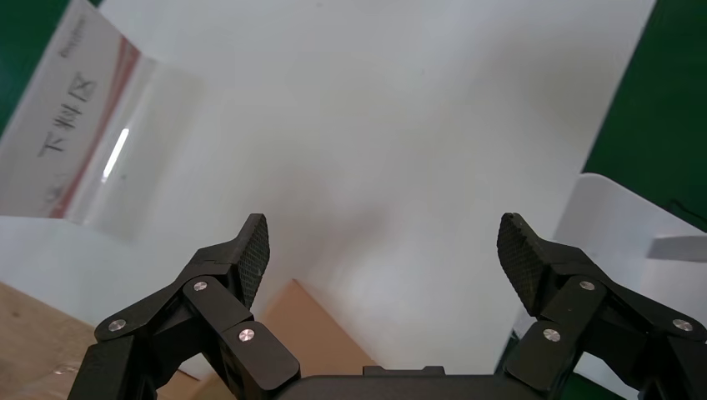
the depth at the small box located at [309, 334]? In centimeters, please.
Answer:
39.8 centimetres.
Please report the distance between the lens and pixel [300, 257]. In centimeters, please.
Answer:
40.5 centimetres.
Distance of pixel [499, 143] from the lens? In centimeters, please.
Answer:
44.7 centimetres.
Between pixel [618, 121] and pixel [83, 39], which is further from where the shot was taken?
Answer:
Pixel [618, 121].
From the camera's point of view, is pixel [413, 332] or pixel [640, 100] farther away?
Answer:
Pixel [640, 100].
